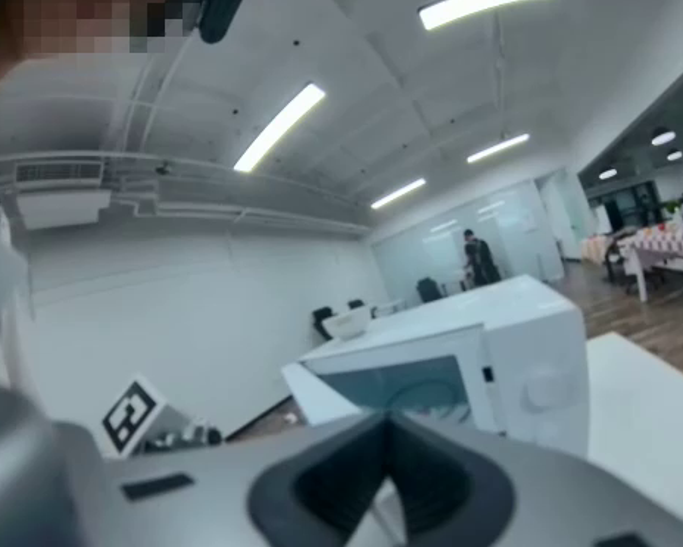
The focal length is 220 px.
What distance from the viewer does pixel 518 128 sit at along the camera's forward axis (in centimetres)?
347.4

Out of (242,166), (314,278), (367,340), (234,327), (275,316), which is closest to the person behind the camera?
(367,340)

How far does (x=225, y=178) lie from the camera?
128.11 inches

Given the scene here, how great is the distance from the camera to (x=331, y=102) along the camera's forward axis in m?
2.91

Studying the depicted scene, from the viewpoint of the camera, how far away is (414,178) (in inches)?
203.35

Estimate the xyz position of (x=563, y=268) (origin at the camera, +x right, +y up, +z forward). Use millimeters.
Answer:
(4823, 298, 3434)

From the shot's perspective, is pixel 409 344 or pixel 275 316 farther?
pixel 275 316

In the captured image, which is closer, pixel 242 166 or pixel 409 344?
pixel 409 344

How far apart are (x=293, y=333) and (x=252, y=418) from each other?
4.813 ft

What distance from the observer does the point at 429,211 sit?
204.14 inches

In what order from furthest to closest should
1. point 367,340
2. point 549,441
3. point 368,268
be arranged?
point 368,268, point 367,340, point 549,441

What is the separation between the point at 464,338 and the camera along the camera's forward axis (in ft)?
0.72

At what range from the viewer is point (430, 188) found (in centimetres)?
512.9

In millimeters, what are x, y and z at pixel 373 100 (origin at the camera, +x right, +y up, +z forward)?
(369, 2670, 3013)

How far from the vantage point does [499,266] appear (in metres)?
4.24

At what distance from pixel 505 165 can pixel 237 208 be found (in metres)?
5.41

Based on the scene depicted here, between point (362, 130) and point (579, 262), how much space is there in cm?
563.9

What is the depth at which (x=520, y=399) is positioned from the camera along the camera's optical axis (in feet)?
0.51

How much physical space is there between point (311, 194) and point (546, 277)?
18.203 feet

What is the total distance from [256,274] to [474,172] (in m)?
5.11

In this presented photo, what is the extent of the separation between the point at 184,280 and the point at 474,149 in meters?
6.06

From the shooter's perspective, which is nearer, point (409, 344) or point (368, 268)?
point (409, 344)

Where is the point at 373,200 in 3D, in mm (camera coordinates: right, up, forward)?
(782, 1916, 5702)
